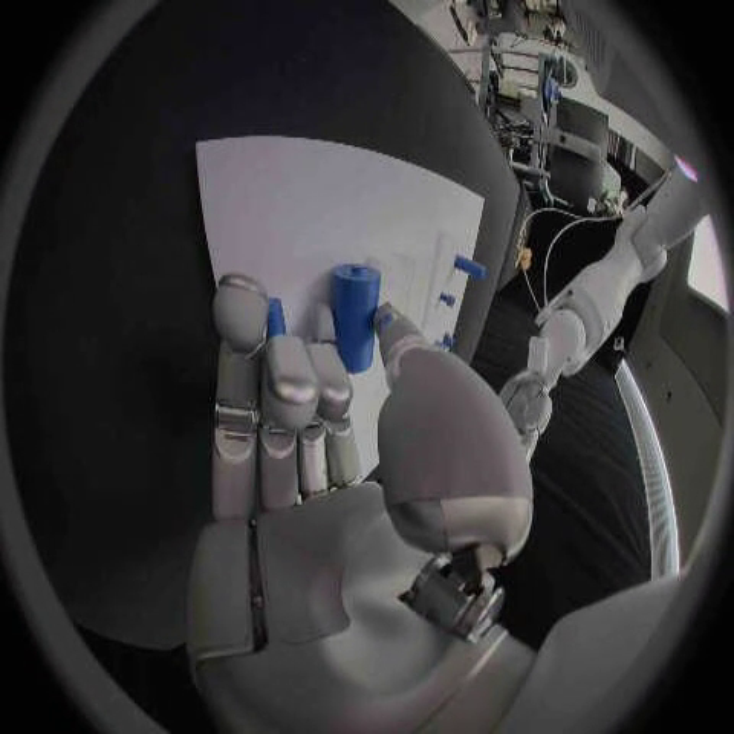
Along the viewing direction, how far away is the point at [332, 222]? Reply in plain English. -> The camera sees the point at [332, 222] at a depth of 12.1 centimetres.
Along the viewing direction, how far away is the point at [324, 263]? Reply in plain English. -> The camera sees the point at [324, 263] at a depth of 13.1 centimetres.
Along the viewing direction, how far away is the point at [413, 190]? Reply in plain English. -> The camera sees the point at [413, 190] at a depth of 15.7 centimetres.
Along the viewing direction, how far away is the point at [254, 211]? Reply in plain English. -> The camera sees the point at [254, 211] at a depth of 8.7 centimetres.
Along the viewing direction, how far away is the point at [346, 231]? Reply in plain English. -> The camera sees the point at [346, 231] at a depth of 13.1 centimetres.
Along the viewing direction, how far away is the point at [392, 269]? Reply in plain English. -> The camera sees the point at [392, 269] at a depth of 18.0 centimetres.
